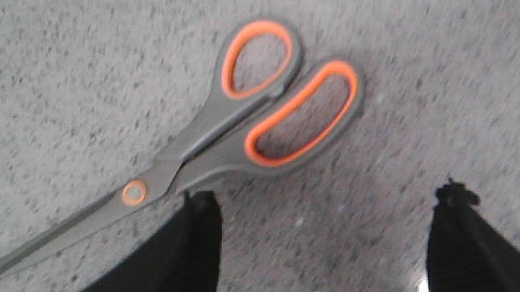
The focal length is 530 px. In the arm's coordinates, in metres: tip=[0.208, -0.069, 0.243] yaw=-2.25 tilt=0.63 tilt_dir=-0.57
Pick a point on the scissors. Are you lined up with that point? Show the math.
Scissors: at (218, 144)
Spot straight below the gripper: (339, 229)
Offset right in the picture ≈ -0.058 m
Offset up in the picture ≈ 0.037 m
Picture right, in the arm's axes = (cos(yaw), sin(yaw)) = (cos(-2.25), sin(-2.25)) = (-0.628, -0.778)
Picture up, in the arm's axes = (-sin(yaw), cos(yaw)) = (0.778, -0.628)
Move = offset right · picture right + offset up · picture up = -0.058 · (-0.628, -0.778) + 0.037 · (0.778, -0.628) = (0.065, 0.022) m
Target = tip + move = (0.208, -0.069) + (0.065, 0.022) = (0.273, -0.047) m
Length of the move = √(0.065² + 0.022²) = 0.069 m
Lined up (within 0.02 m)? 0.069 ≥ 0.02, so no
